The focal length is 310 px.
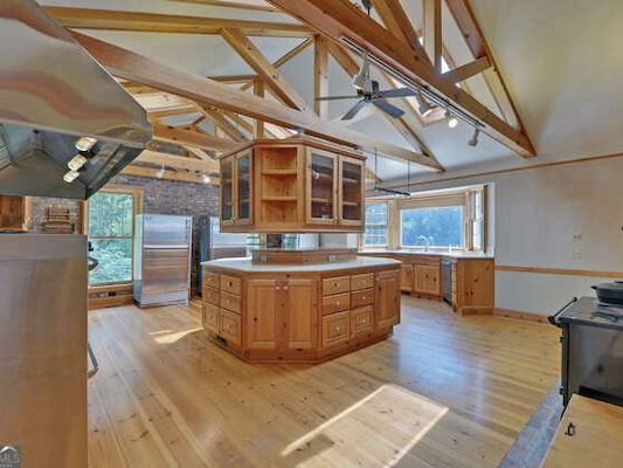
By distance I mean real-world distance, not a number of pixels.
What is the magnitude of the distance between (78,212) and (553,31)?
23.2ft

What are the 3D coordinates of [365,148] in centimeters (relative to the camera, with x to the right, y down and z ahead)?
(82, -128, 453)

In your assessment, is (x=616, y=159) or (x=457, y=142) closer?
(x=616, y=159)

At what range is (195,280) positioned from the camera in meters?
6.45

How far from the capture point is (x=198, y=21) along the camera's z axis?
8.61 ft

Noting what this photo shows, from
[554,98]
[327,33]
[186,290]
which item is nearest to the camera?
[327,33]

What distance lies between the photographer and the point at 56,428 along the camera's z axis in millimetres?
1297

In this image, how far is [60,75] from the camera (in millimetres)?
1103

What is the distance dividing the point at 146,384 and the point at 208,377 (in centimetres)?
50

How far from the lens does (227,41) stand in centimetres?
326

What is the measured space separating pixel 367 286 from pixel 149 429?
7.70 feet

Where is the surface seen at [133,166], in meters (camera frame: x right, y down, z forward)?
(-3.23, -1.23, 5.79)

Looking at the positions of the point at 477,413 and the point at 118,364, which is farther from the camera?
the point at 118,364

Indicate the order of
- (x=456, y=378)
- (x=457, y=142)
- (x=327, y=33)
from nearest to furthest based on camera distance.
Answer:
(x=327, y=33) → (x=456, y=378) → (x=457, y=142)

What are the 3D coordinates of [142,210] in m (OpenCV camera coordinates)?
(-3.20, -0.46, 6.00)

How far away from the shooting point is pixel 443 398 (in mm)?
2347

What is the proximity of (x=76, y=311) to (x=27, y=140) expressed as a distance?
1.54 m

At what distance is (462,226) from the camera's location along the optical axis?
20.5ft

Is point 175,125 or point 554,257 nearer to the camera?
point 554,257

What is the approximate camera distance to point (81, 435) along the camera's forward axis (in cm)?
136

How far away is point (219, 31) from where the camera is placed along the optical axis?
3.08 metres

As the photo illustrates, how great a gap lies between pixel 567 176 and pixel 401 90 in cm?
313

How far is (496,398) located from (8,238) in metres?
3.08
